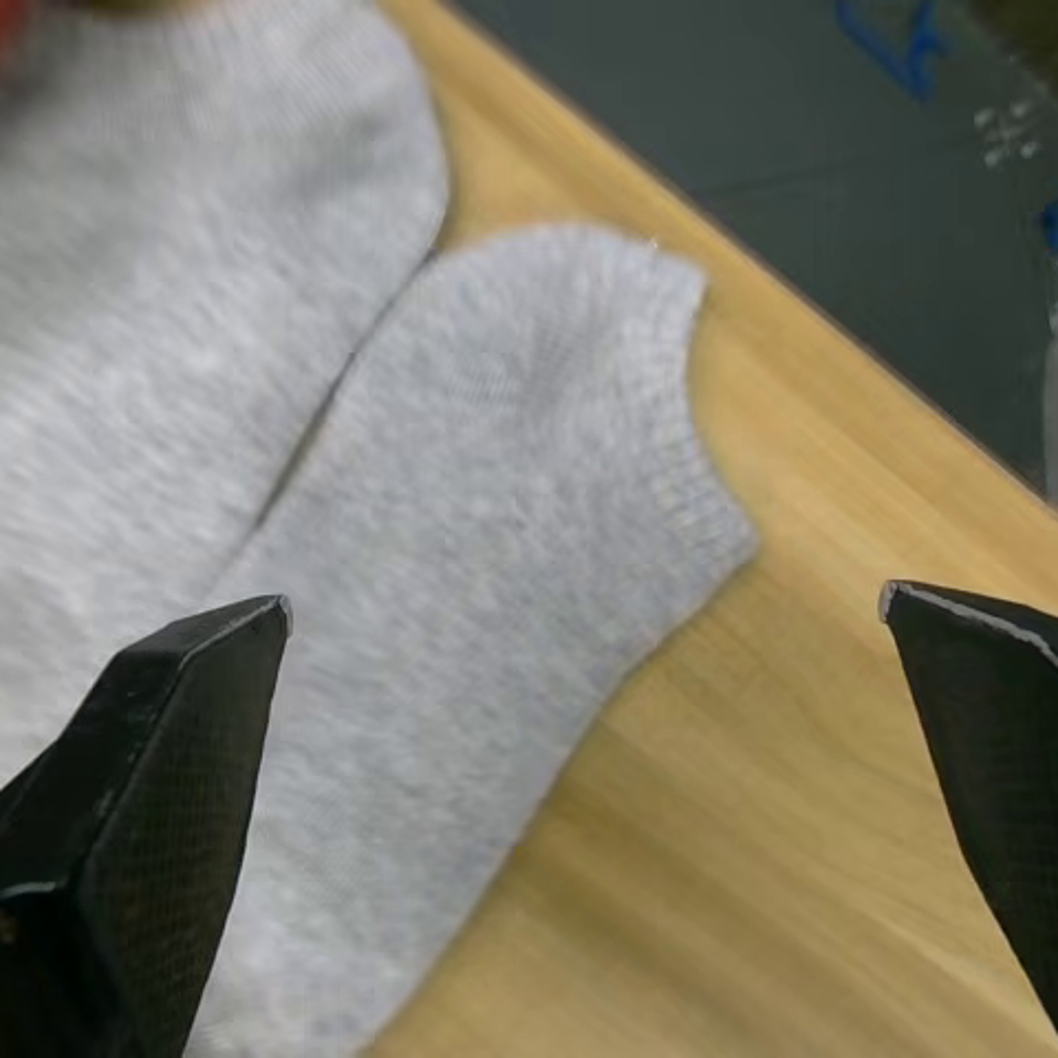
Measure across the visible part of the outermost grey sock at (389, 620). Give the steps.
Actual size ~ 7.9 cm
Edges: (265, 525), (567, 758)
Apparent size = sqrt((567 - 265)**2 + (758 - 525)**2) = 381 px
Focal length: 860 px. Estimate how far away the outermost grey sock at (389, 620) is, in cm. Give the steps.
Distance from the camera = focal length * actual size / apparent size = 860 * 7.9 / 381 = 17.8 cm
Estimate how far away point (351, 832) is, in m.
0.17
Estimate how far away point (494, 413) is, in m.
0.18
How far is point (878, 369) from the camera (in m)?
0.19
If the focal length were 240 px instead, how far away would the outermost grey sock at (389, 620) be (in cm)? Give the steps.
Distance from the camera = focal length * actual size / apparent size = 240 * 7.9 / 381 = 5.0 cm
